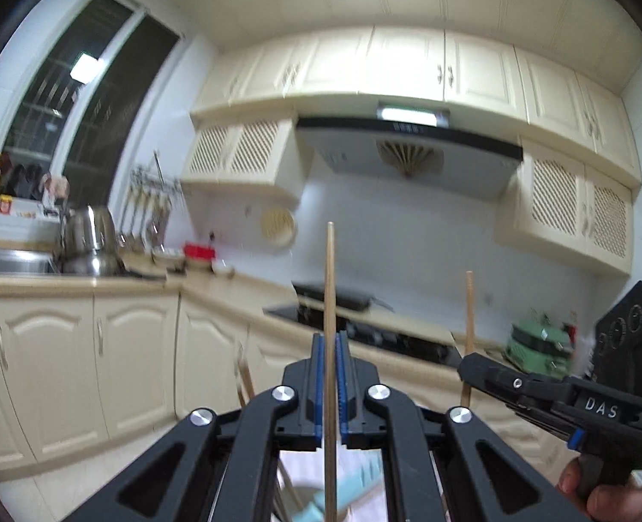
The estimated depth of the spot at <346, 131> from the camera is 0.9 m.
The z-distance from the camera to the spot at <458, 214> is 1.2 m.
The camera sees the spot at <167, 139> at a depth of 1.3 m.
